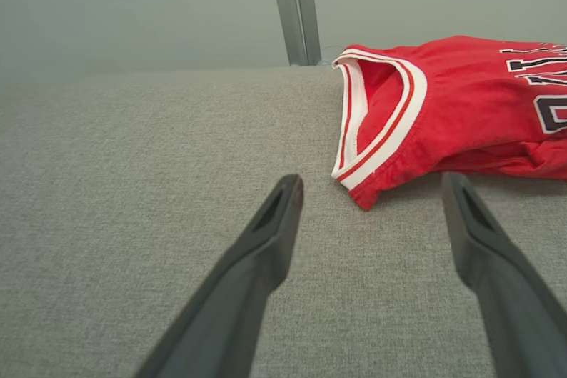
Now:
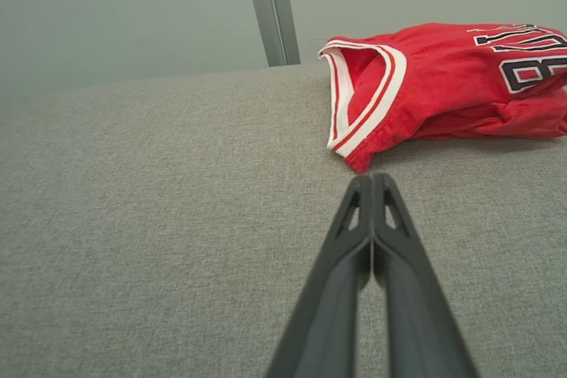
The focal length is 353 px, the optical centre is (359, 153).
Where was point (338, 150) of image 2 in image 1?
[343, 181]
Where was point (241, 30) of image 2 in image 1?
[262, 22]
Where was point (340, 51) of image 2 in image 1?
[357, 62]
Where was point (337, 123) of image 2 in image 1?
[345, 148]
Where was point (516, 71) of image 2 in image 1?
[553, 109]
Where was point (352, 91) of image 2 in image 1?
[366, 110]
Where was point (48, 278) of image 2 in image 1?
[23, 305]
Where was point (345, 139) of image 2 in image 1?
[352, 170]
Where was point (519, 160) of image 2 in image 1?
[547, 207]
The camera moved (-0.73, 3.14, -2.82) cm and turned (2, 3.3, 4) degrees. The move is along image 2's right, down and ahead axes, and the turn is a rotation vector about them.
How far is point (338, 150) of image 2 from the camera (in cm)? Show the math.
In image 1: (343, 181)
Lens distortion: small
With the camera's turn undone = (343, 181) rotated by (-2, -3.3, -4) degrees = (325, 195)
Disparity in y = 195 − 150 = 45 px
Pixels from centre = 195 − 153 = 42 px
Depth = (focal length × move down − pixels from centre × move ahead) ÷ disparity = (353 × 3.14 − 42 × (-2.82)) ÷ 45 = (1108.42 − (-118.44)) ÷ 45 = 1226.86 ÷ 45 = 27.3 cm
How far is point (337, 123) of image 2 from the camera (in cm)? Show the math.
In image 1: (345, 148)
Lens distortion: small
With the camera's turn undone = (345, 148) rotated by (-2, -3.3, -4) degrees = (325, 162)
Disparity in y = 162 − 123 = 39 px
Pixels from centre = 162 − 153 = 9 px
Depth = (focal length × move down − pixels from centre × move ahead) ÷ disparity = (353 × 3.14 − 9 × (-2.82)) ÷ 39 = (1108.42 − (-25.38)) ÷ 39 = 1133.8 ÷ 39 = 29.1 cm
